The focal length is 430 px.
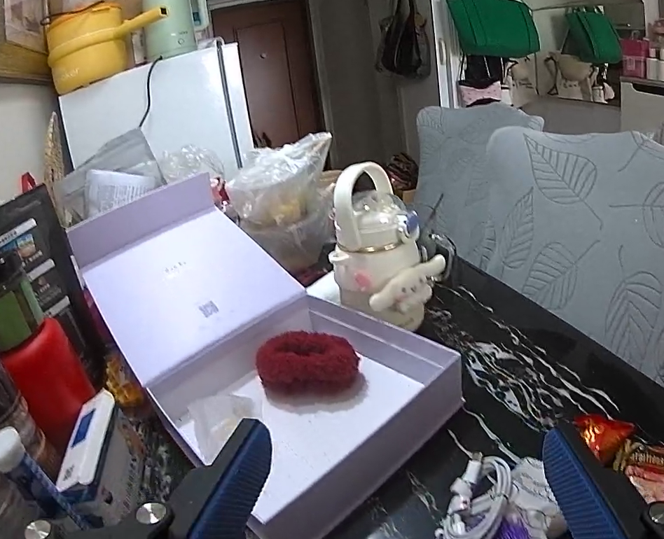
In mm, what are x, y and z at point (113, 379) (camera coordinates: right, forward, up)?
(-266, 454, -121)

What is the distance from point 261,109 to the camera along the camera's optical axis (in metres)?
3.83

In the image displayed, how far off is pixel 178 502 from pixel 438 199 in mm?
1061

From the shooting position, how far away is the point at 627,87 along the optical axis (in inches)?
52.72

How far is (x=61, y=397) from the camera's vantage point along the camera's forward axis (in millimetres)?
341

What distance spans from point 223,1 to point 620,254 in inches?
154.96

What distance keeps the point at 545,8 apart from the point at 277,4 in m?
2.53

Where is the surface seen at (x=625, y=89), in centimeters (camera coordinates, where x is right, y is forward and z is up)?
(116.0, 135.8, 79.0)

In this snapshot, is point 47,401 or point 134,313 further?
point 134,313

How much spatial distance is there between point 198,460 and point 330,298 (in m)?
0.29

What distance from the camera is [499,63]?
1.83 metres

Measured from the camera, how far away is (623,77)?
53.36 inches

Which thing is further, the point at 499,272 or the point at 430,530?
the point at 499,272

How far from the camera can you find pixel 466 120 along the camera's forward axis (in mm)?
1004

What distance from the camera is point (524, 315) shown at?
48.6cm

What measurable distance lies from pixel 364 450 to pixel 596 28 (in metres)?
2.61

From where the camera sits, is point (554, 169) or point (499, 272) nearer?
point (554, 169)

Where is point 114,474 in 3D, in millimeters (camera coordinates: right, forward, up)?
(-198, 310, -169)

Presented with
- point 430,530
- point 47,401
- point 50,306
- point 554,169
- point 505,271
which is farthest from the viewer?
point 505,271

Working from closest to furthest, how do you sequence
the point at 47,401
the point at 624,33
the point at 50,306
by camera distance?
the point at 47,401
the point at 50,306
the point at 624,33

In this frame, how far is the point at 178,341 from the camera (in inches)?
17.28

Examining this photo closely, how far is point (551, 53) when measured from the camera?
2.04m

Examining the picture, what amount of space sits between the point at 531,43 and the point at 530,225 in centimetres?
165.0
